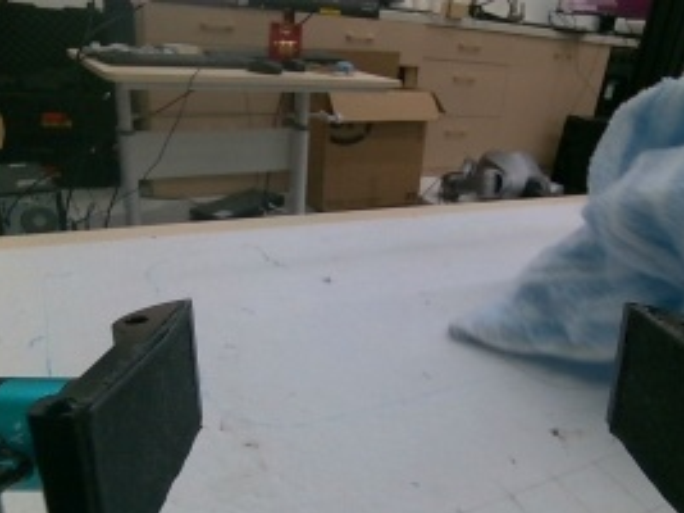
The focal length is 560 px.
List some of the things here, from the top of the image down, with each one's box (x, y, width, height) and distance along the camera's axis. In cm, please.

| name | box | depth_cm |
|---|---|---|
| beige drawer cabinet | [136, 3, 143, 128] | 205.8 |
| beige drawer cabinet | [302, 15, 123, 52] | 217.3 |
| beige drawer cabinet | [420, 28, 190, 146] | 271.0 |
| white standing desk | [82, 56, 318, 170] | 169.0 |
| cardboard box | [307, 90, 134, 120] | 238.3 |

